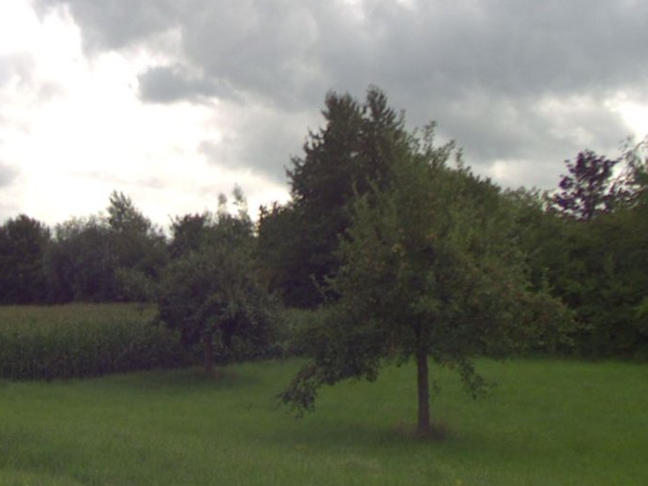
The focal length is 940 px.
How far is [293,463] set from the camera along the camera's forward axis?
1207cm

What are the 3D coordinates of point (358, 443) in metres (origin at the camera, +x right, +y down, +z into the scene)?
(0.54, 3.26, 16.05)

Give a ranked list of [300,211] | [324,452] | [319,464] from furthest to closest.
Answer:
[300,211] → [324,452] → [319,464]

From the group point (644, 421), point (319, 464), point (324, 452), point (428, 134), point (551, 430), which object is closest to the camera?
point (319, 464)

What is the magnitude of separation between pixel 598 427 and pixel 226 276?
501 inches

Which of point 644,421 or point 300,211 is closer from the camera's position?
point 644,421

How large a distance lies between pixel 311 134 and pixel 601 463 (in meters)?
43.3

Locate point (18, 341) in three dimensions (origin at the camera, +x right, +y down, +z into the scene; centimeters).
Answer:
(-1024, 318, 3033)

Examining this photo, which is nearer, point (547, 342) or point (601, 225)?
point (547, 342)

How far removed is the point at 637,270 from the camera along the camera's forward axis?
4609 centimetres

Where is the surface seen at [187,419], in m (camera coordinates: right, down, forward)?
(-3.02, 3.83, 20.65)

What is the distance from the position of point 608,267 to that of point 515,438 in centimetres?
3221

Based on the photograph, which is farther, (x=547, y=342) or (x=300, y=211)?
(x=300, y=211)

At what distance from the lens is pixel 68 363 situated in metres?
31.1

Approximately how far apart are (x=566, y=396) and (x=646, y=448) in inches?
399

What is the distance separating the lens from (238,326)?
32856 mm

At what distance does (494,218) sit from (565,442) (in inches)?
167

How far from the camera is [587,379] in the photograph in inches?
1290

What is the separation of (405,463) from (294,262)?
42.8m

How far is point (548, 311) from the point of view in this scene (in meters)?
16.1

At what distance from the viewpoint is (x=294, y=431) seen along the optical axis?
1818 centimetres

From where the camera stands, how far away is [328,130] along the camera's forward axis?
182 feet

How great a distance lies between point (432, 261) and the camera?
17.1 m
